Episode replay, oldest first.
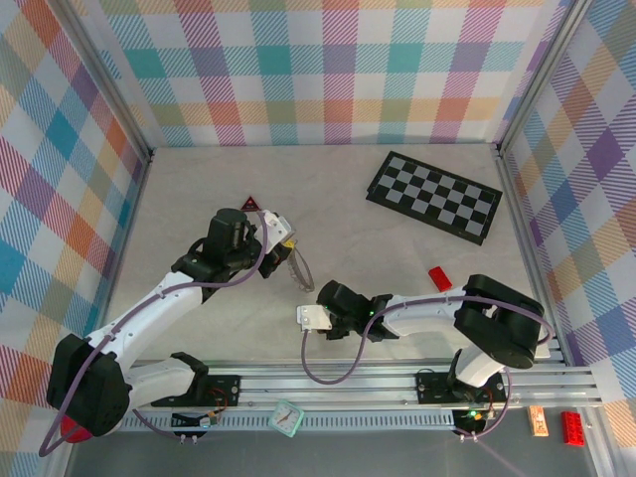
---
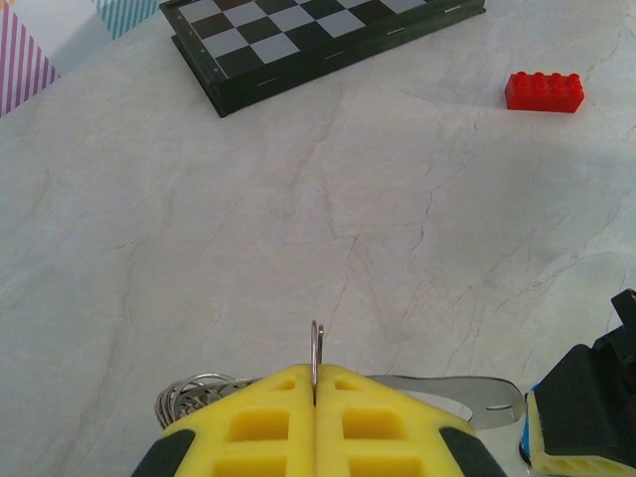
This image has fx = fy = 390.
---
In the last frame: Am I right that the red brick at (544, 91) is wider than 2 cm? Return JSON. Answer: {"result": true}
